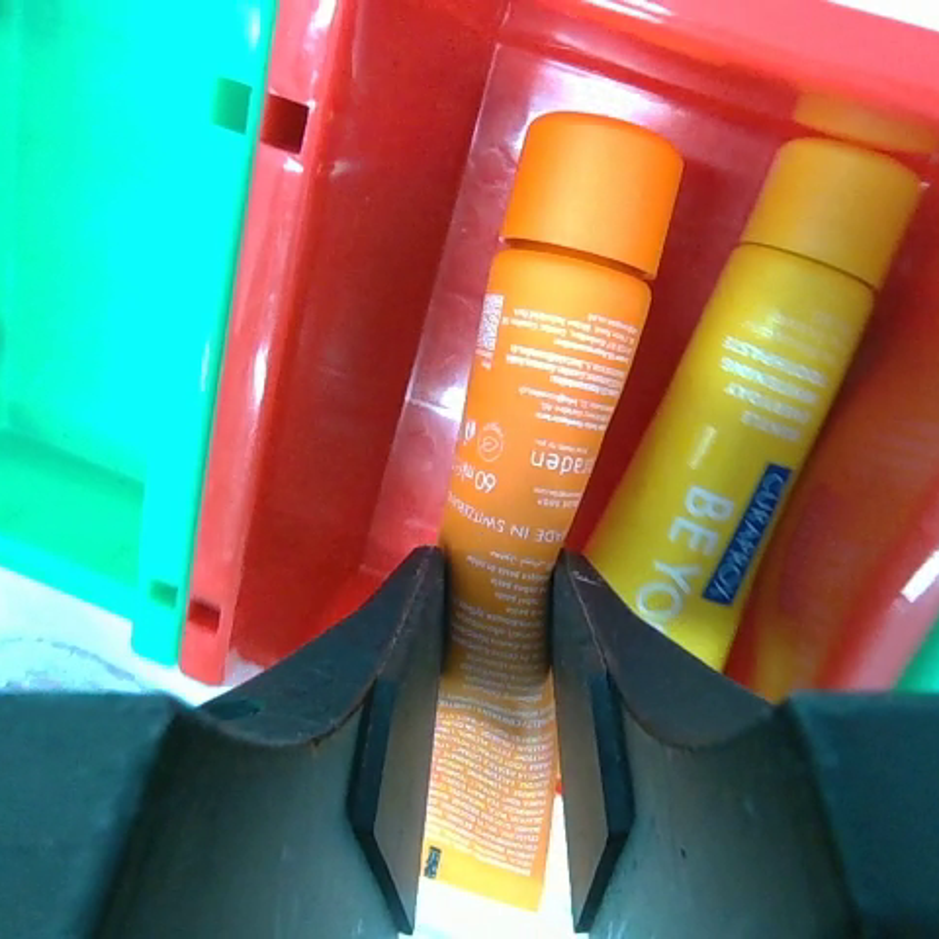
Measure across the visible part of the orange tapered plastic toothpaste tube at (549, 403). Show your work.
Actual span: about 14.5 cm
Opposite edges: (456, 886), (605, 117)
Span in pixels = sqrt((605 - 456)^2 + (886 - 117)^2) = 783 px
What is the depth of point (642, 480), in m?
0.160
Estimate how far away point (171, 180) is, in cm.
19.3
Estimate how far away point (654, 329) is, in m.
0.180
